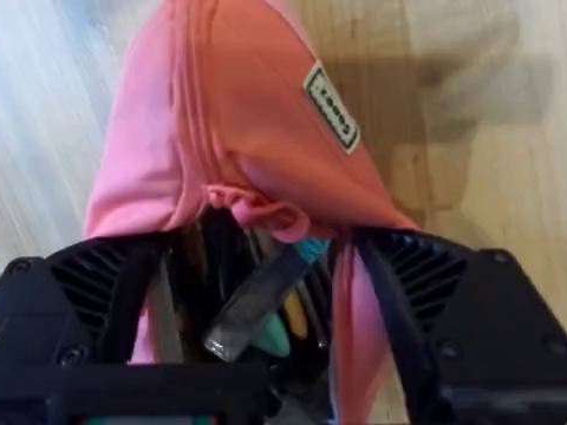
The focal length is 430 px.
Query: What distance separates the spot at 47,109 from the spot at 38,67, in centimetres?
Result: 2.1 cm
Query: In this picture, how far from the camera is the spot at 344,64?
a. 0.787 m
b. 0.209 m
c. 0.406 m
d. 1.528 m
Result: b.
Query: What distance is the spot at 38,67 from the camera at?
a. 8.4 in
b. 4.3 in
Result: a.
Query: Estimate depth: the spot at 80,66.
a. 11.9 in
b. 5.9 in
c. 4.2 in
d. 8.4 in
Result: d.
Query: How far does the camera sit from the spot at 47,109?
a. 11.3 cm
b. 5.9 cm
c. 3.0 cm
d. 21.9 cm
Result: d.
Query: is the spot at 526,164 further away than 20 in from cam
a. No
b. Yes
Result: a.
